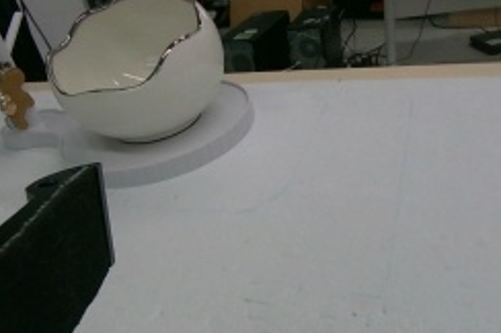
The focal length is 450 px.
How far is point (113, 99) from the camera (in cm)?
30.3
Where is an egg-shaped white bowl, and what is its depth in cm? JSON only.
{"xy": [136, 64], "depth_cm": 39.5}
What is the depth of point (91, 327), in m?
0.22
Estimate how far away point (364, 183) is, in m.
0.28
